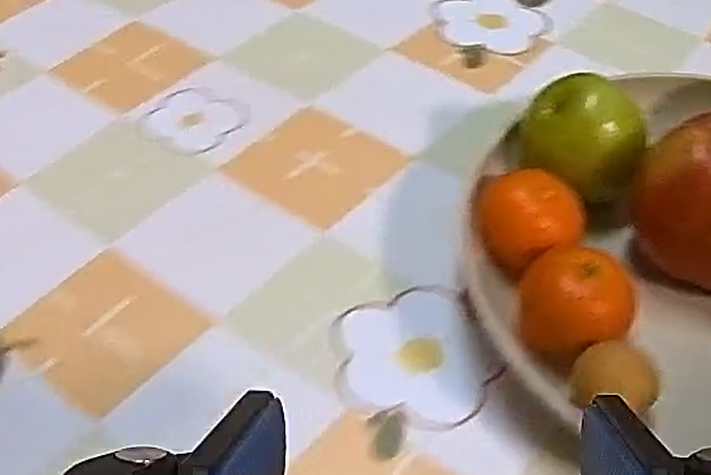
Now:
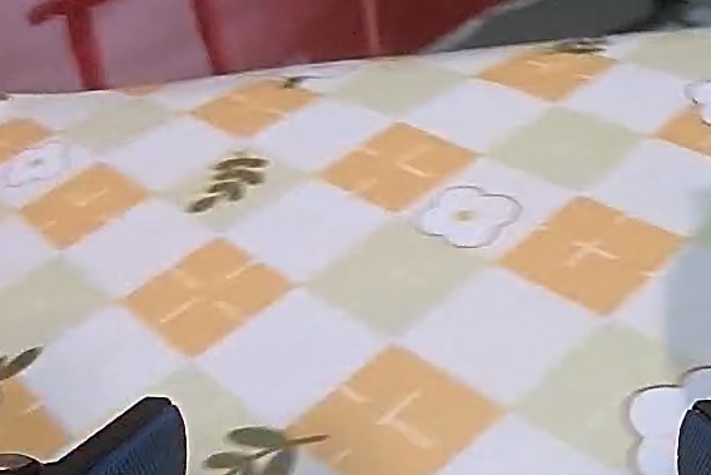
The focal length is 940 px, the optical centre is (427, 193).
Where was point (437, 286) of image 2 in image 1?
[157, 191]
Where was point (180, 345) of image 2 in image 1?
out of view
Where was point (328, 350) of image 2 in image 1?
[44, 252]
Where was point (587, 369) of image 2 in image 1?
[300, 283]
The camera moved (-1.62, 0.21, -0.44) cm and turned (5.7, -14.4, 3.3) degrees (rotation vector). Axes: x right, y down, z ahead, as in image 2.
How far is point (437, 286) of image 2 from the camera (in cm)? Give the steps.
Match in image 1: (157, 191)
Lens distortion: too large to triangulate
Estimated depth ≈ 36.5 cm
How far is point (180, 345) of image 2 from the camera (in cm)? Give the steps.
Match in image 1: out of view, so can't triangulate
Estimated depth ≈ 35.6 cm
